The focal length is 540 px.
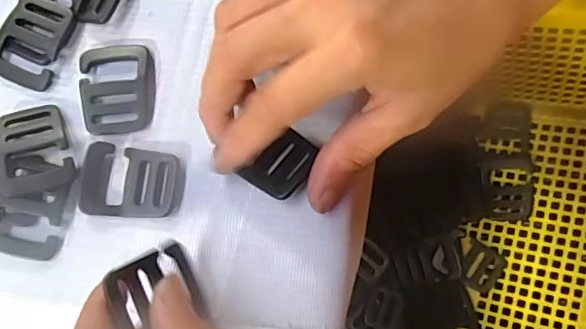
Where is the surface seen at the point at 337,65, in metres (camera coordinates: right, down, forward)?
(0.015, -0.034, 0.188)

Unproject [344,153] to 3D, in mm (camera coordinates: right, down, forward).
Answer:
(20, -4, 220)

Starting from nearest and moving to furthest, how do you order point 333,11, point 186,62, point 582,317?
point 333,11 → point 186,62 → point 582,317

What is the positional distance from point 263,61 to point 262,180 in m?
0.056

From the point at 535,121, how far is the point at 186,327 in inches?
12.19

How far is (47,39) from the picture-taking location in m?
0.254

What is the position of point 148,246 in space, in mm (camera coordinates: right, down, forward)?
(-64, 36, 233)

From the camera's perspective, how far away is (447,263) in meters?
0.384

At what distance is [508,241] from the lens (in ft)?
1.242

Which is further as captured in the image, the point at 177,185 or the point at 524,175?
the point at 524,175

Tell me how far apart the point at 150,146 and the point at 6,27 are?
9.0 cm

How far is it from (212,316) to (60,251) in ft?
0.245

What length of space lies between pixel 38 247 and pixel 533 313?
307 mm

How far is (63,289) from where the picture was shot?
0.228 metres

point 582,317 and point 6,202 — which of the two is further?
point 582,317

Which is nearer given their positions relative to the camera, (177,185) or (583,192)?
(177,185)

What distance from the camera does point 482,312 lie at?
0.370m

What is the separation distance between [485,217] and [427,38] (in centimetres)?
22.8

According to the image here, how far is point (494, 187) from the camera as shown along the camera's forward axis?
0.390 metres

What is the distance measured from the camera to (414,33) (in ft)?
0.623

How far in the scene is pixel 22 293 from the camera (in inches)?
8.98

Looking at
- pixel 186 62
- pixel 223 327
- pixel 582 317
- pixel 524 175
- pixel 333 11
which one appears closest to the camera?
pixel 333 11

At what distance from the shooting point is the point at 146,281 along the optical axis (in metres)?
0.193
